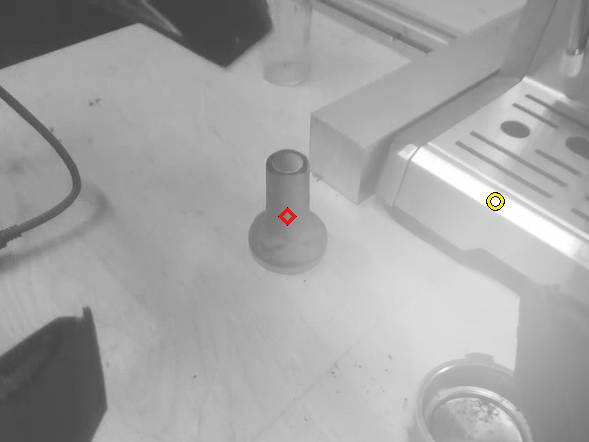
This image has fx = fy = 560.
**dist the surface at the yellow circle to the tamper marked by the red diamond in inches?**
4.7 inches

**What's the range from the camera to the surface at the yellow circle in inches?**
12.6 inches

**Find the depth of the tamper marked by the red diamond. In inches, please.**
13.0 inches

